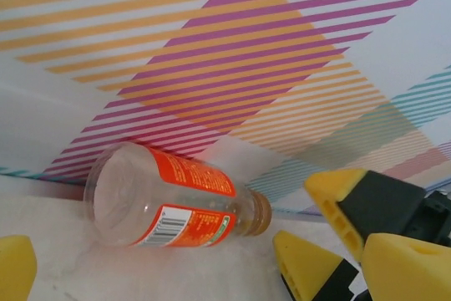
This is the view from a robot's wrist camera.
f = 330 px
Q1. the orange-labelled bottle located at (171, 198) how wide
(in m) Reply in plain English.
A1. The real width of the orange-labelled bottle located at (171, 198) is roughly 0.055 meters.

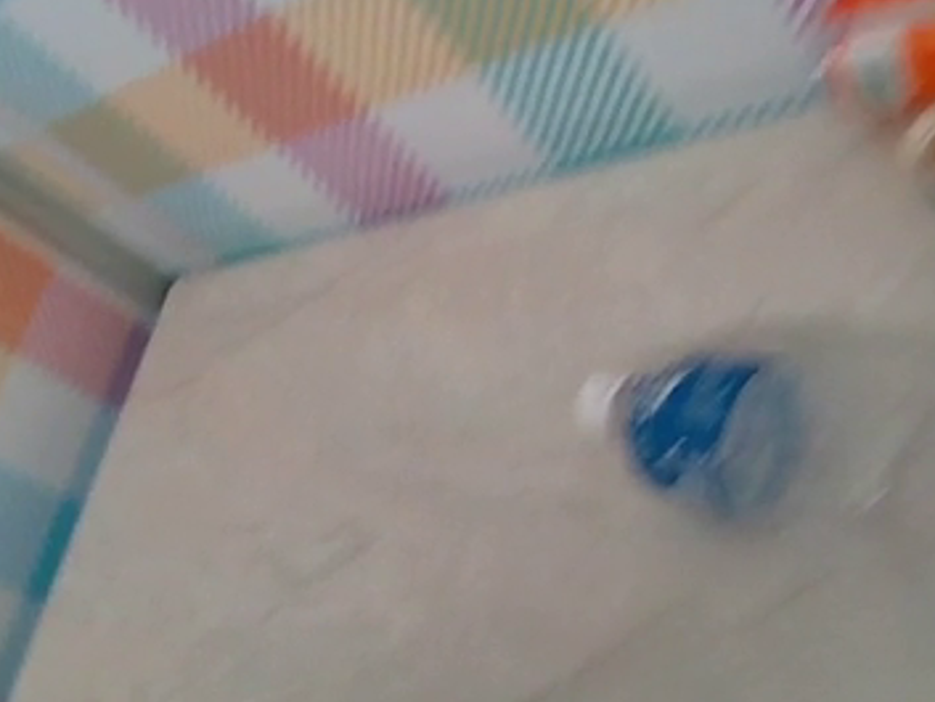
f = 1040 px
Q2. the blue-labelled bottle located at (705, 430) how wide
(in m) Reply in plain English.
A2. The real width of the blue-labelled bottle located at (705, 430) is roughly 0.081 meters.

